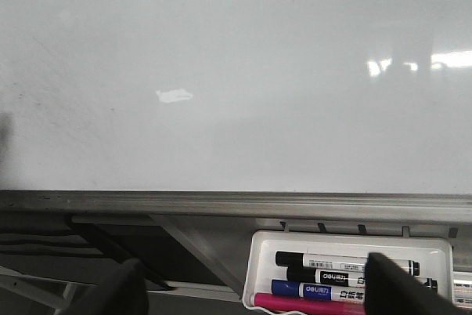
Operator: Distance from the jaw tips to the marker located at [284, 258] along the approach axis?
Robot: Approx. 25.6 centimeters.
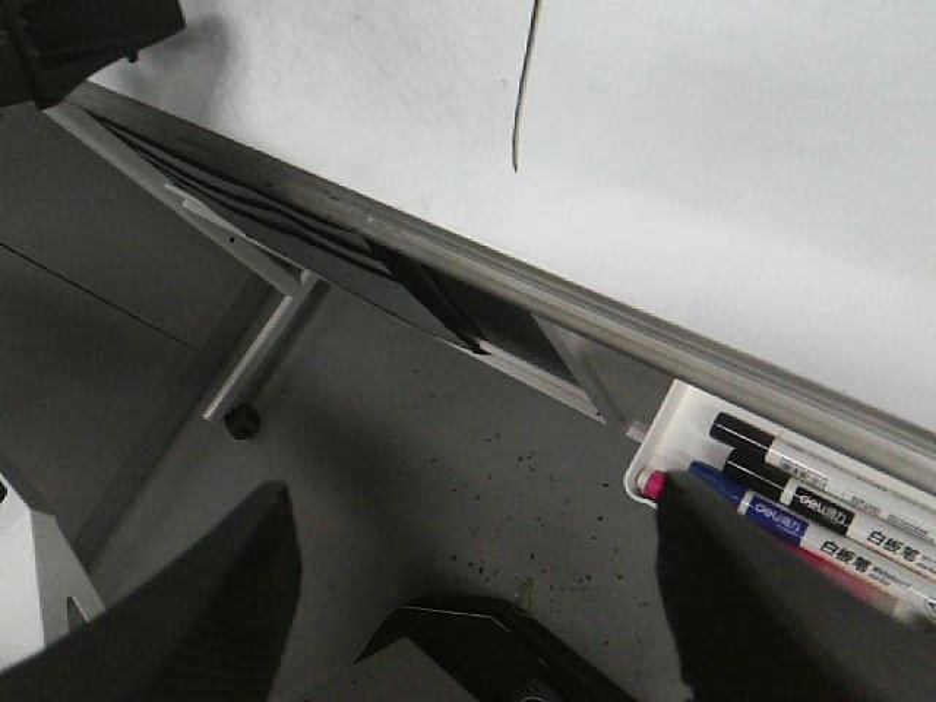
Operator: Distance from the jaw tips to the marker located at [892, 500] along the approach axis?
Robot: Approx. 19.5 centimeters.
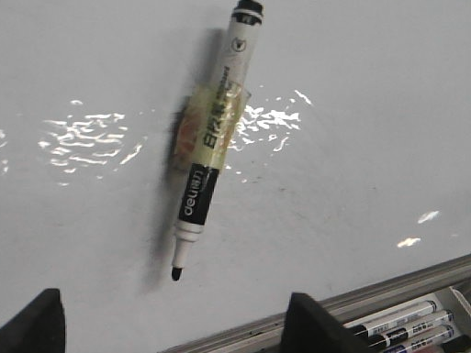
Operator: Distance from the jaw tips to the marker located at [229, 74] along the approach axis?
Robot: Approx. 11.0 centimeters.
